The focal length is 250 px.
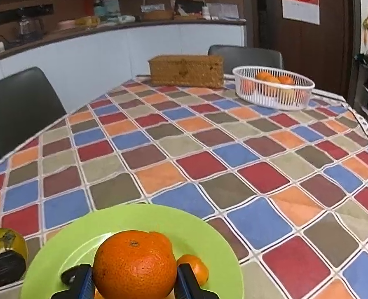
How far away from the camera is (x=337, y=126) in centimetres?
60.8

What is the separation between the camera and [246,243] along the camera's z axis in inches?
10.86

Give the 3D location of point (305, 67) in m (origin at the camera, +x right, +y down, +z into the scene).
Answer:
(1.101, -0.775, 2.018)

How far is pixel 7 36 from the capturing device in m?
1.22

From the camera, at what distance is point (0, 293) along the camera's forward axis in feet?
0.64

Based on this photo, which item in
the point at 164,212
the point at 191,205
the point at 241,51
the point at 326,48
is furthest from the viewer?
the point at 326,48

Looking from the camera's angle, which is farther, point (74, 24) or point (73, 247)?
point (74, 24)

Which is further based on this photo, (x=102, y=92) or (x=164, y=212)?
(x=102, y=92)

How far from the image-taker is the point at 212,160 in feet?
1.43

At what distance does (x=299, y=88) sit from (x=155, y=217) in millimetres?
554

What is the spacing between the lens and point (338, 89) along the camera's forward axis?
1.98 metres

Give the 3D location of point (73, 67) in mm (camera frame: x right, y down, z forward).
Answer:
(-608, -505, 1330)

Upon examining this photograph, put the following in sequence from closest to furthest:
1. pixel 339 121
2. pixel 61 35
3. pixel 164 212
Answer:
pixel 164 212 < pixel 339 121 < pixel 61 35

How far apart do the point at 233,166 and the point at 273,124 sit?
0.755ft

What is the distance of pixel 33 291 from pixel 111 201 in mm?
172

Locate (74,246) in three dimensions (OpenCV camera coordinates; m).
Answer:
(-0.122, 0.107, 0.249)

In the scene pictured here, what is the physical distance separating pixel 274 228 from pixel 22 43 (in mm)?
1656

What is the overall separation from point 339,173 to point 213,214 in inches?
10.93

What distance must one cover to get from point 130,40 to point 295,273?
200.3cm

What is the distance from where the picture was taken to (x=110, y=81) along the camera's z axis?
5.550ft

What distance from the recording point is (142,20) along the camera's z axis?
6.244ft

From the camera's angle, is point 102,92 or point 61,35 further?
point 102,92

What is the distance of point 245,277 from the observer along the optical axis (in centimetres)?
23.5
